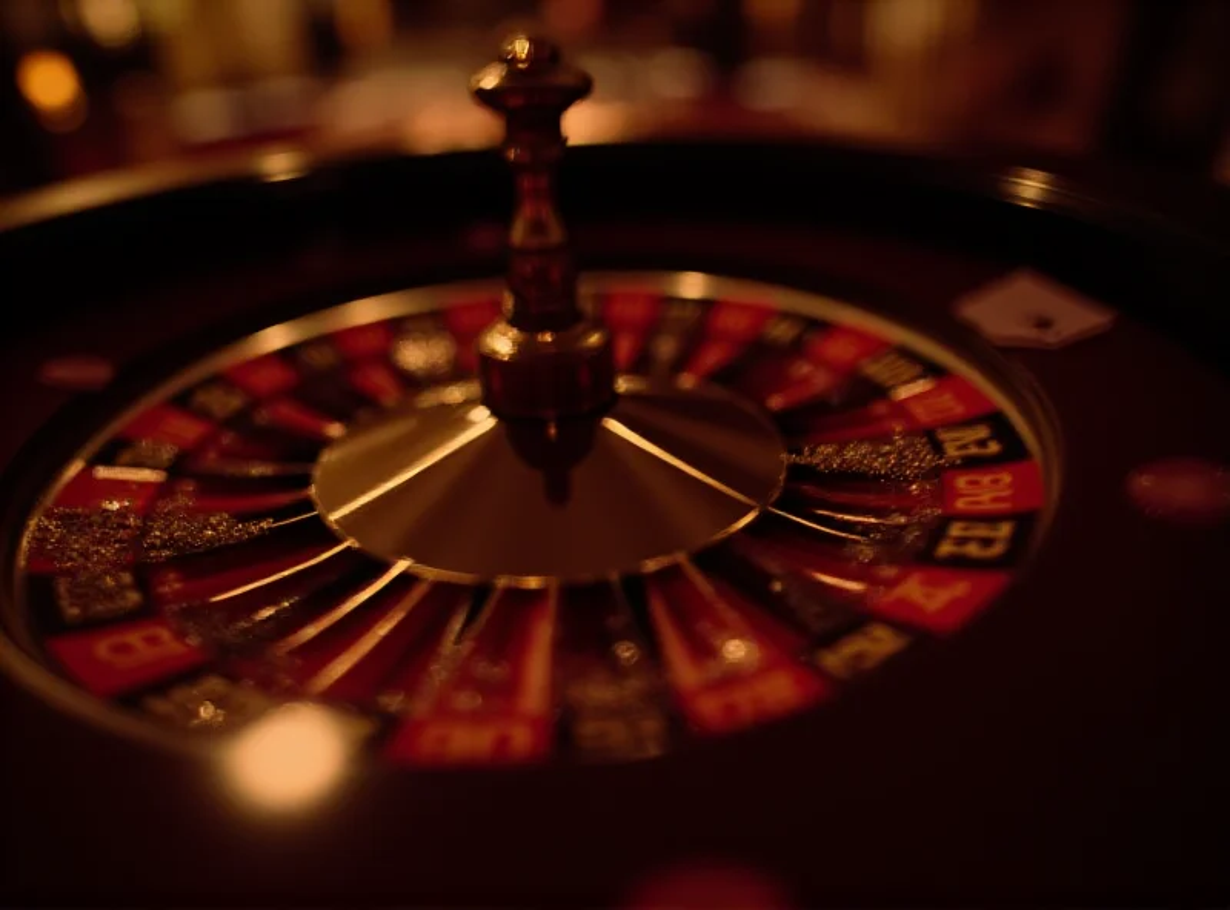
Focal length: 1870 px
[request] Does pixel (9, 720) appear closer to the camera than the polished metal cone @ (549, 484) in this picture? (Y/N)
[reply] Y.
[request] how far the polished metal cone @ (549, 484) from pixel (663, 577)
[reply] 10.1 cm.
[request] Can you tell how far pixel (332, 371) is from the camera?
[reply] 117.8 cm.
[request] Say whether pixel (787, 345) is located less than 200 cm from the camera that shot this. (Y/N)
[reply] Y.
